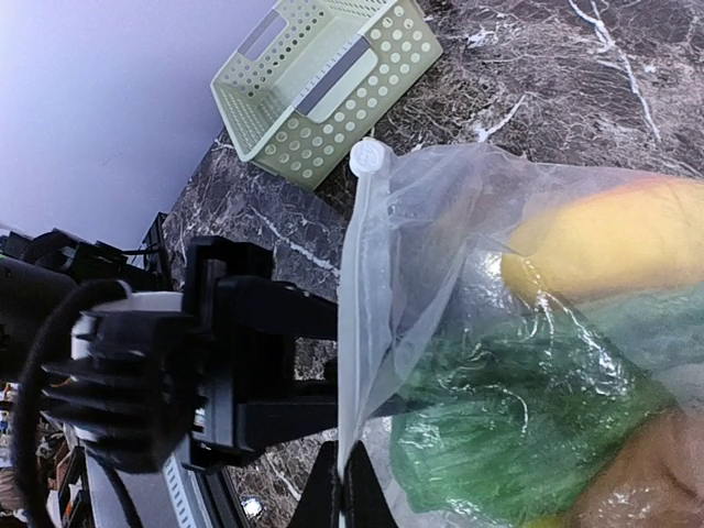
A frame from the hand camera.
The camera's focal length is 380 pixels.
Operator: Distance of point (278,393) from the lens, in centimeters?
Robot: Close to 14.0 centimeters.
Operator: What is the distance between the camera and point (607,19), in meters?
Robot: 0.203 meters or so.
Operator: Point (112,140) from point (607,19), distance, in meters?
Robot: Roughly 0.713 meters in a straight line.
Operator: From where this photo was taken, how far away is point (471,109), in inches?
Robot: About 10.6 inches from the camera.
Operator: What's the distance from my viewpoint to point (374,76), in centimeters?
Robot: Around 29.6 centimeters.
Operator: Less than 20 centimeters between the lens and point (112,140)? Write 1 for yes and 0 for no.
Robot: 0
